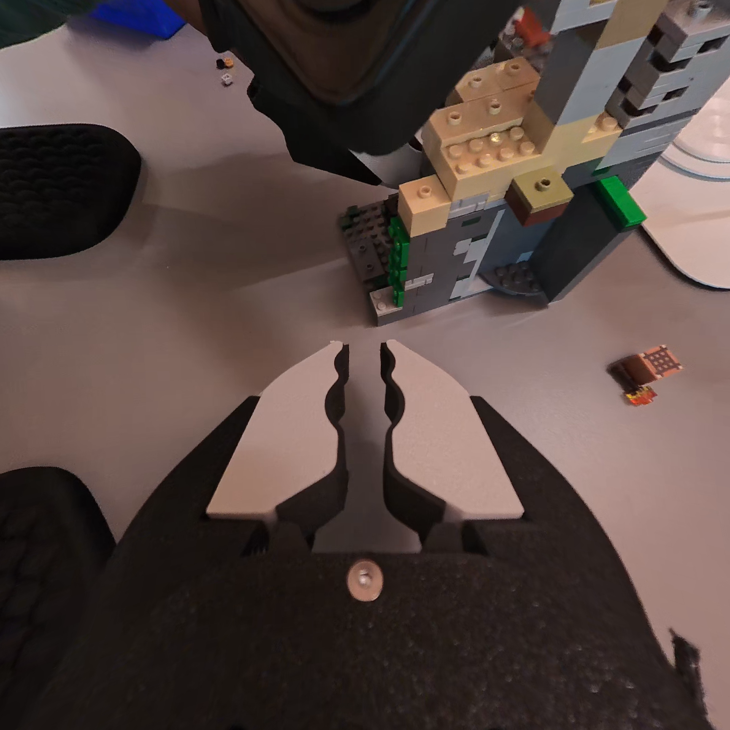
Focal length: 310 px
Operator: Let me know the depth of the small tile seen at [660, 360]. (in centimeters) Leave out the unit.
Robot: 16.4
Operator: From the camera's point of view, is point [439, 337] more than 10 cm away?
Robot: Yes.
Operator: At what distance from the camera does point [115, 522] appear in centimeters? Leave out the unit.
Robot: 17.1
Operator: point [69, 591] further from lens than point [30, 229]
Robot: No.
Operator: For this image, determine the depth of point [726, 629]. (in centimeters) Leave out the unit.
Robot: 13.8
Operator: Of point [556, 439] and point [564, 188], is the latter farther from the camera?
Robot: No.
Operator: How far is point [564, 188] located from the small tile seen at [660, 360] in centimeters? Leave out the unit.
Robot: 11.7
